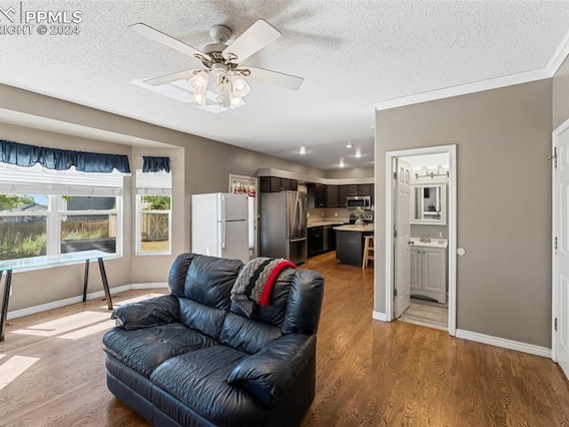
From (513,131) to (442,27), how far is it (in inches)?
59.1

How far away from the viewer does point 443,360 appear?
271 cm

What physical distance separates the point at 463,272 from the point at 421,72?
6.87 ft

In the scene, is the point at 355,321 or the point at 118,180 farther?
the point at 118,180

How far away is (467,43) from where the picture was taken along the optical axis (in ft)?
7.45

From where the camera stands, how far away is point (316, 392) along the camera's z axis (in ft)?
7.28

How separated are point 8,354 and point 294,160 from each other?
22.6ft

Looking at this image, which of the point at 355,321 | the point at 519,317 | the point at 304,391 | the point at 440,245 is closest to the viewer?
the point at 304,391

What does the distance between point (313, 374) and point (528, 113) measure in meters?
3.09

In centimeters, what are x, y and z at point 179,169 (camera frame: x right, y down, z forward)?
(-182, -76, 497)

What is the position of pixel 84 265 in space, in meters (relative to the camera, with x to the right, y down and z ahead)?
(-3.05, 0.79, 4.32)

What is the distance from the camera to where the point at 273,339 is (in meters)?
1.95

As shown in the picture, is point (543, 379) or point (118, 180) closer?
point (543, 379)

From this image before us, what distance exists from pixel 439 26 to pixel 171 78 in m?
1.95

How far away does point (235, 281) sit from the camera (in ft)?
7.51

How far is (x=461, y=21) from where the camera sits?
1997 millimetres

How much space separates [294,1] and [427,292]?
164 inches

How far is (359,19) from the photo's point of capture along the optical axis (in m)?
1.95

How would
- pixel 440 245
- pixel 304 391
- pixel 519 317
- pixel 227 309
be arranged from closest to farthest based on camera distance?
pixel 304 391 < pixel 227 309 < pixel 519 317 < pixel 440 245

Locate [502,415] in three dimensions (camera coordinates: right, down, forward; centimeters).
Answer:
(148, 137, 200)

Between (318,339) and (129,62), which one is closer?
(129,62)

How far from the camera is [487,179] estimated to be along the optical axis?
9.95ft

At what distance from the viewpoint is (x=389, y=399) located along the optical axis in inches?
84.9
